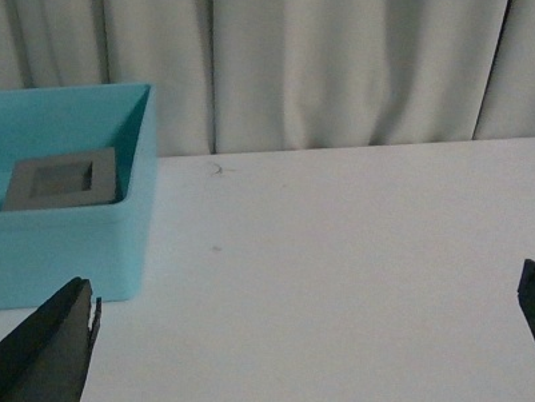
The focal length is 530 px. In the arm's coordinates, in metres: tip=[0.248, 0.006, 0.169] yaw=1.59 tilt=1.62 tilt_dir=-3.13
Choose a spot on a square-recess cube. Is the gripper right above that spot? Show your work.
Square-recess cube: at (74, 179)
Going straight down, the gripper lands: below the image
Gap right in the image ≈ -0.161 m
Gap up in the image ≈ 0.326 m
Image right, in the arm's axes = (cos(yaw), sin(yaw)) = (cos(1.59), sin(1.59)) = (-0.019, 1.000)
Image up, in the arm's axes = (-sin(yaw), cos(yaw)) = (-1.000, -0.019)
Move = gap right × image right + gap up × image up = -0.161 × (-0.019, 1.000) + 0.326 × (-1.000, -0.019) = (-0.323, -0.167) m
Target = tip + move = (0.248, 0.006) + (-0.323, -0.167) = (-0.075, -0.161) m
Distance to move = √((-0.323)² + (-0.167)²) = 0.364 m
Lined up (within 0.02 m)? 0.364 ≥ 0.02, so no
